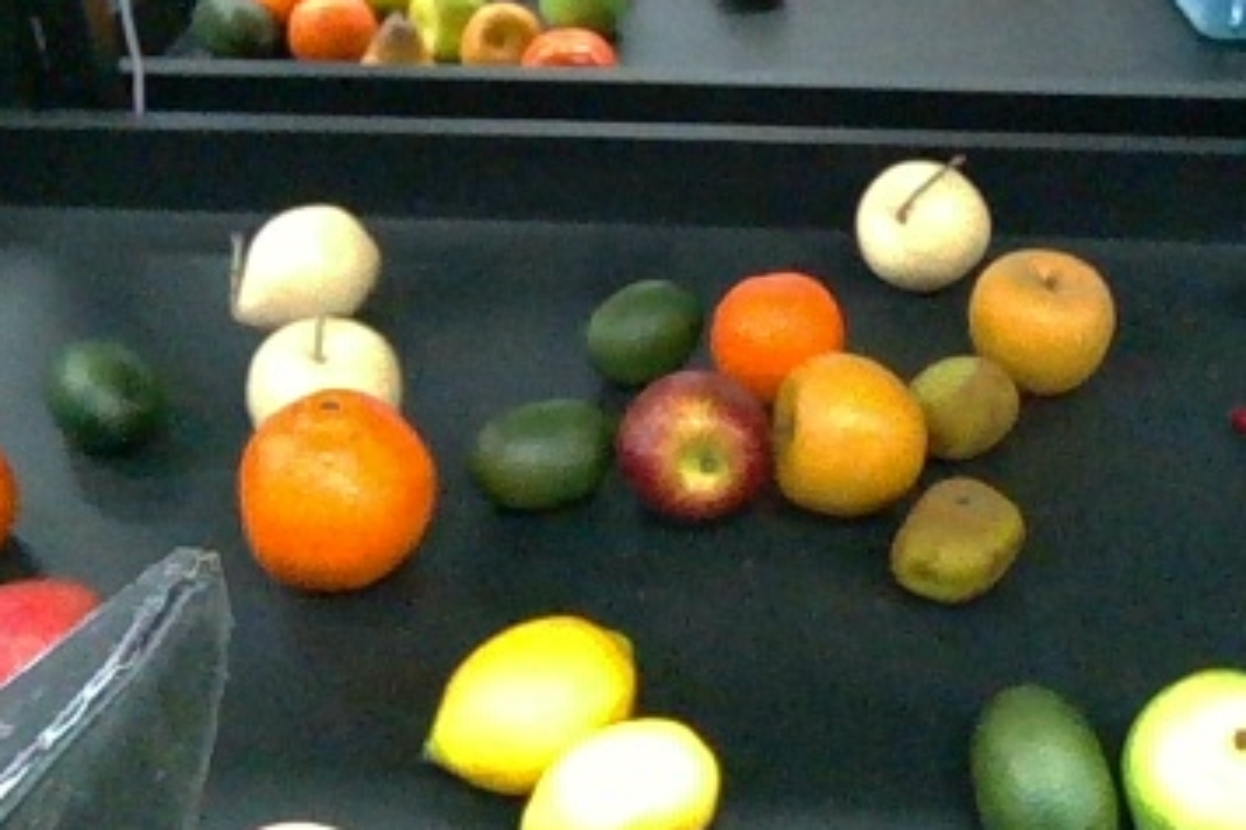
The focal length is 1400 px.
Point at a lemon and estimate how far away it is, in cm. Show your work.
Position in the image: (530, 698)
Edge pixels: (441, 768), (615, 633)
Size in pixels = √((615 − 441)² + (768 − 633)²) = 220 px
Real size ≈ 9.3 cm
Depth = focal length × real size / size in pixels = 1400 × 9.3 / 220 = 59.2 cm
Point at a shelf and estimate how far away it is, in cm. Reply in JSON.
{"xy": [1191, 365], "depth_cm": 87.2}
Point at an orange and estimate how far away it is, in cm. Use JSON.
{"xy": [337, 485], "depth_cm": 66.2}
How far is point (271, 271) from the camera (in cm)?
87.2
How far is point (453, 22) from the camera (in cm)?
129.5
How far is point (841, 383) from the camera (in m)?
0.737
